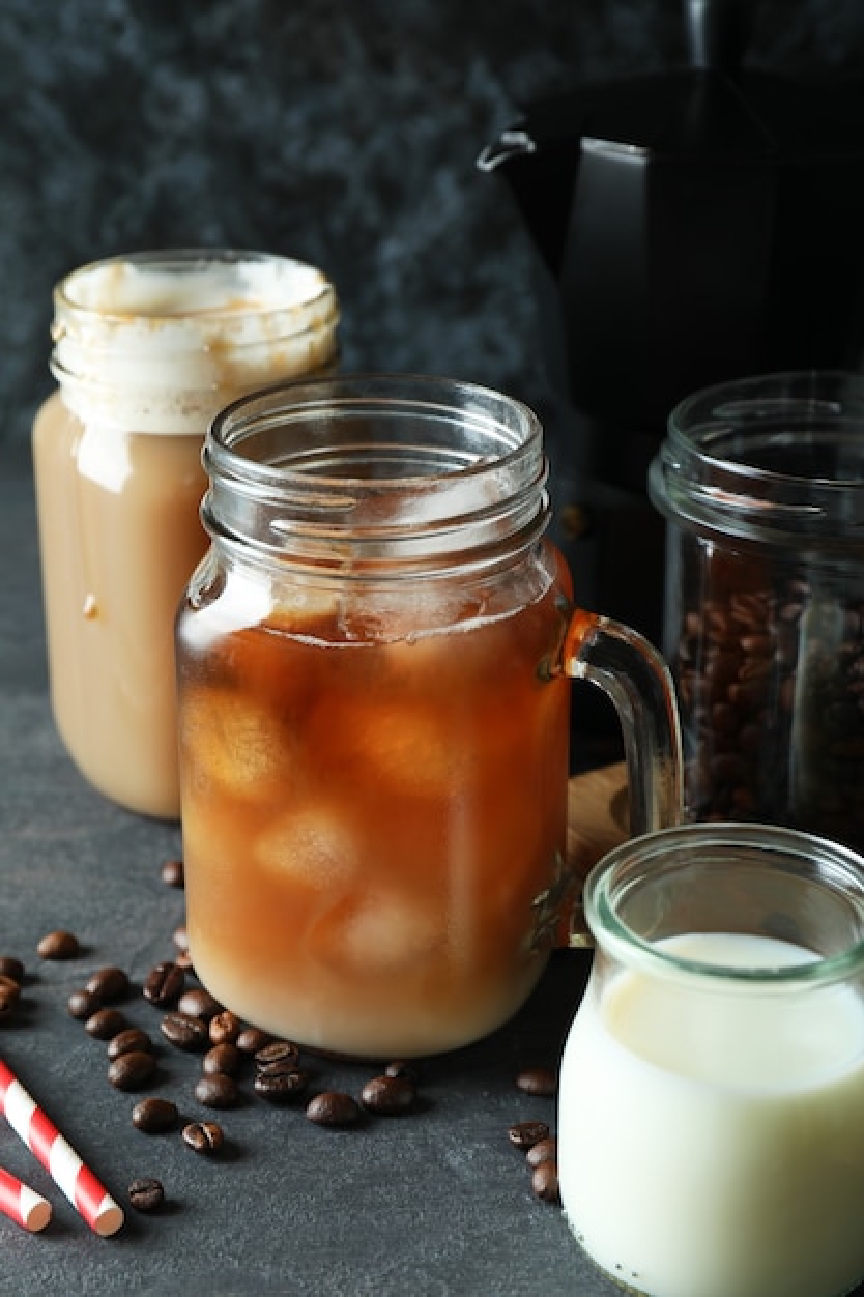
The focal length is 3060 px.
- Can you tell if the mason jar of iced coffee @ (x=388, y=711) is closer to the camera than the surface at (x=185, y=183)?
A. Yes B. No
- A
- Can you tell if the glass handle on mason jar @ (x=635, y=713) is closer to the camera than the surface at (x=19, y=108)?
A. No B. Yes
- B
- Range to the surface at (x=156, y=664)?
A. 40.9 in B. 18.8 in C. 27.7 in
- C
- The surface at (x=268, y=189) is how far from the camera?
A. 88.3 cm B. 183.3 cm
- A
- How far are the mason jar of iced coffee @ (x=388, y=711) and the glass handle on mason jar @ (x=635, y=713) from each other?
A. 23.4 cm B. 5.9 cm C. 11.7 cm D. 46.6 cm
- B
